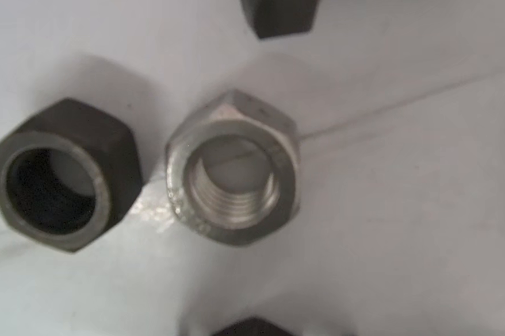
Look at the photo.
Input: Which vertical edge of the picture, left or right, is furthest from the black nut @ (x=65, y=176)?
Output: right
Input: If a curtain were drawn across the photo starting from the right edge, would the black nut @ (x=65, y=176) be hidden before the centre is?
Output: no
